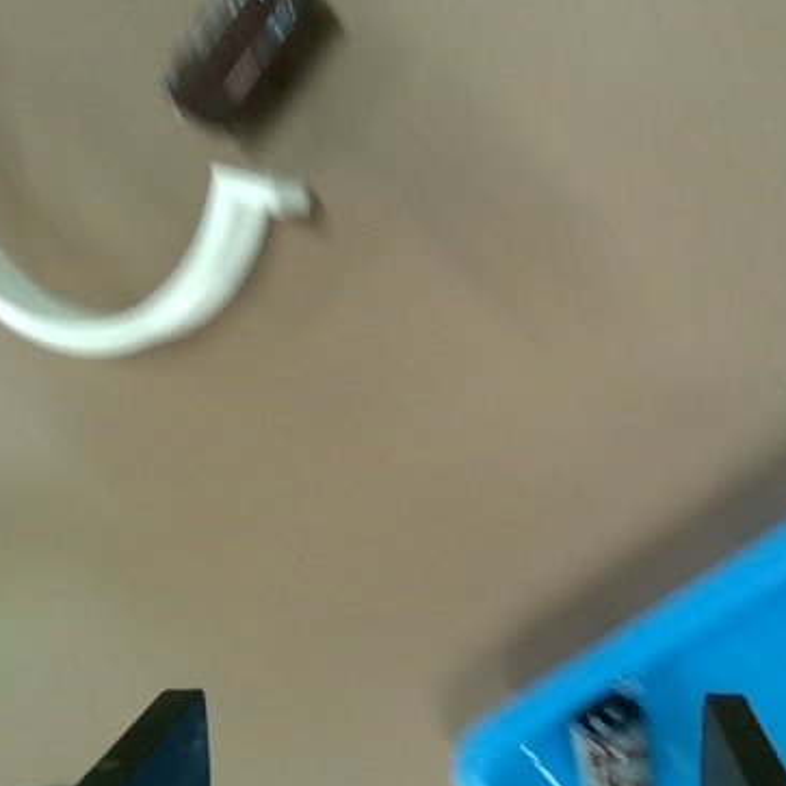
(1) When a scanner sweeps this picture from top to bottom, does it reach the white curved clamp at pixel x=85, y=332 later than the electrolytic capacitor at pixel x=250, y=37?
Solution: yes
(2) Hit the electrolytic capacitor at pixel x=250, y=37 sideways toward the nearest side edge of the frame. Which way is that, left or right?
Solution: left
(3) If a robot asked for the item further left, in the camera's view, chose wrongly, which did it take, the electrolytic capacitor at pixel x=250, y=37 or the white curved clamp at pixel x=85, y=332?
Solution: the electrolytic capacitor
